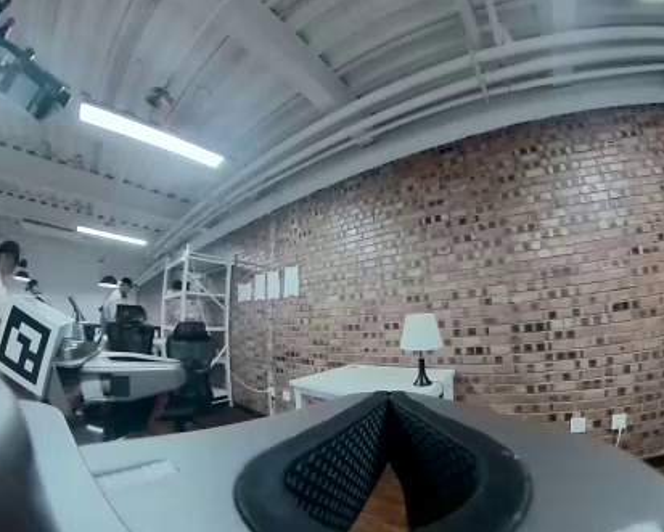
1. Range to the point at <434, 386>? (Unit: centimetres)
Depth: 102.9 centimetres.
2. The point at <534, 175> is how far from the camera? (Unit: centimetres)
Somewhere near 115.5 centimetres.
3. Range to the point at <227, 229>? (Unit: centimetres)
It's roughly 361.9 centimetres from the lens.
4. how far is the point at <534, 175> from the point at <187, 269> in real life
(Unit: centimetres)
My estimate is 348.3 centimetres.
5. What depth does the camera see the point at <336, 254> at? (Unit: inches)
83.0 inches or so.
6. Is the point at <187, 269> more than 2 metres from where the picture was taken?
Yep.
